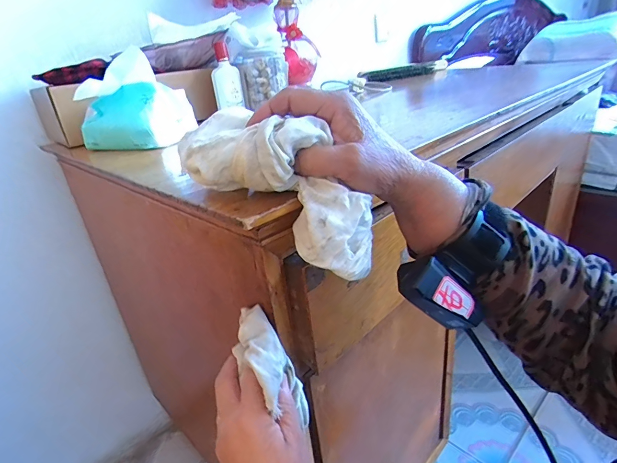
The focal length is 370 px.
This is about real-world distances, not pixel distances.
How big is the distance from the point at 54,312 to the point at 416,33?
1.415 m

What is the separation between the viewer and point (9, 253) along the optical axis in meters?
0.751

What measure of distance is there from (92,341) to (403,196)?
0.900 metres

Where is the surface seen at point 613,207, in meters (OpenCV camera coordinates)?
(0.908, -0.071, 1.101)

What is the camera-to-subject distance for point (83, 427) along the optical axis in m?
0.903

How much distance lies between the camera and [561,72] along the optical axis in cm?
115.9

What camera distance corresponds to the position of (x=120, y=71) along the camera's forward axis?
493mm

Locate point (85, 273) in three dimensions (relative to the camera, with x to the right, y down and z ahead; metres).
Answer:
(-0.508, 0.096, 0.845)

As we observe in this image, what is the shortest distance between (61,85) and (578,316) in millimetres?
710

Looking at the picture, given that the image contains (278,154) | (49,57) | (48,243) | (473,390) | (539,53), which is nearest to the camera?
(278,154)

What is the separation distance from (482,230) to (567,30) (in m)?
1.556

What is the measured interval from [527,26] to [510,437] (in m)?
1.923

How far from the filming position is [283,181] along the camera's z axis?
0.843 feet

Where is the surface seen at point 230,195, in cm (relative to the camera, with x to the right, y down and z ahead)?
(-6.1, -2.8, 29.2)

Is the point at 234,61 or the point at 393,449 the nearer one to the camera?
the point at 393,449

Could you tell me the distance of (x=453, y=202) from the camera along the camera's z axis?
278 millimetres

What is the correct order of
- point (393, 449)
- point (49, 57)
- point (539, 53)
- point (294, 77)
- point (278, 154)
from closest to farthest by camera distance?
point (278, 154) → point (393, 449) → point (49, 57) → point (294, 77) → point (539, 53)

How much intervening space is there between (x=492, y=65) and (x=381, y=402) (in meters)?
1.170

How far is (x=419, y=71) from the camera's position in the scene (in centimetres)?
113.4

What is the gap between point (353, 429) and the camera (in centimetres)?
47.0

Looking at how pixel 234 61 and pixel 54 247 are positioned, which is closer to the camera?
pixel 234 61

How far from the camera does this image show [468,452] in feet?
2.890

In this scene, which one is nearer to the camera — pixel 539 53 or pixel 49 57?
pixel 49 57
